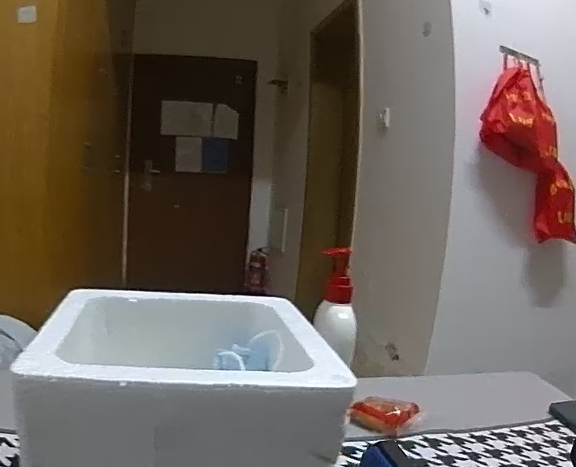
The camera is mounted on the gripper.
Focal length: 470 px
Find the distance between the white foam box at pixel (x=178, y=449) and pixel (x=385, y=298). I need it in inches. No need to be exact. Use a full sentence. In the real scene, the white foam box at pixel (x=178, y=449) and pixel (x=385, y=298) are separated by 69 in, point to point.
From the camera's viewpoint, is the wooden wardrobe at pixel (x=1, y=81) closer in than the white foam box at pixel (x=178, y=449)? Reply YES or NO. NO
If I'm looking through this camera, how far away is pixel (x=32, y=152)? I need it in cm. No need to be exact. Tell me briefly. The range from the camera to pixel (x=32, y=152) is 126 cm.
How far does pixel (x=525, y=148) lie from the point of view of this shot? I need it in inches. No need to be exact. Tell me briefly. Looking through the camera, pixel (x=525, y=148) is about 56 in away.
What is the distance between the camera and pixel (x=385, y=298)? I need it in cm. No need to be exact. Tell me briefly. The range from the camera to pixel (x=385, y=298) is 189 cm.
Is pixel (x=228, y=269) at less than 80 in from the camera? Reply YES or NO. NO
